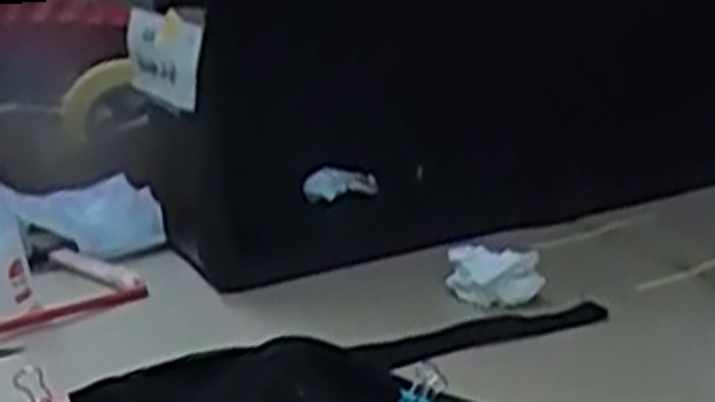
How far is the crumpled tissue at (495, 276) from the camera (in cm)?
78.4
